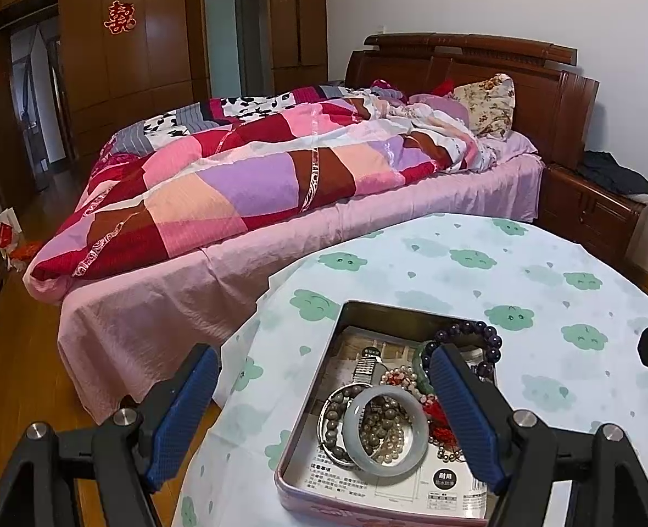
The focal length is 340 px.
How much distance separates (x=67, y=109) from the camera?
7.118ft

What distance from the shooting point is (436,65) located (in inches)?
72.13

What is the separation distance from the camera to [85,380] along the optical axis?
2.150 ft

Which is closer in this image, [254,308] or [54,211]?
[254,308]

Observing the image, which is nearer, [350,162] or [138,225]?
[138,225]

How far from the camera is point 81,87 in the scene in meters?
2.100

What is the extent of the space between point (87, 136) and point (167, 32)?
1.180m

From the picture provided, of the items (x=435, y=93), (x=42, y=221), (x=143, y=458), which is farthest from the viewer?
(x=42, y=221)

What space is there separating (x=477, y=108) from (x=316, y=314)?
1.579 metres

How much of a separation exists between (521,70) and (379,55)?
127.8 centimetres

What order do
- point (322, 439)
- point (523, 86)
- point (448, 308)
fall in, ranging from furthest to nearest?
point (523, 86) → point (448, 308) → point (322, 439)

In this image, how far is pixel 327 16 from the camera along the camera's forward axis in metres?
2.860

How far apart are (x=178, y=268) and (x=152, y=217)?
5.87 inches

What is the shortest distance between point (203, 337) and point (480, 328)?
69.5 centimetres

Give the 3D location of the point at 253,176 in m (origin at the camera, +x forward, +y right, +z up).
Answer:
(0.857, -0.184, 0.229)

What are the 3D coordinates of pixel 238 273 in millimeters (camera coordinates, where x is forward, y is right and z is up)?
(789, -205, -24)

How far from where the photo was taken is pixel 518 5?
1276 mm

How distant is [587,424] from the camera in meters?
0.226

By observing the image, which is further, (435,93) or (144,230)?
(435,93)

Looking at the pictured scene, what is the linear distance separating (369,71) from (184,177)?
2157 millimetres

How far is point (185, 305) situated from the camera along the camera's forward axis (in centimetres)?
74.8

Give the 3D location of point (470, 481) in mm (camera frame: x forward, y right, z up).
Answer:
(205, 114, -170)

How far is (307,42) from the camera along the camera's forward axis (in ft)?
9.606
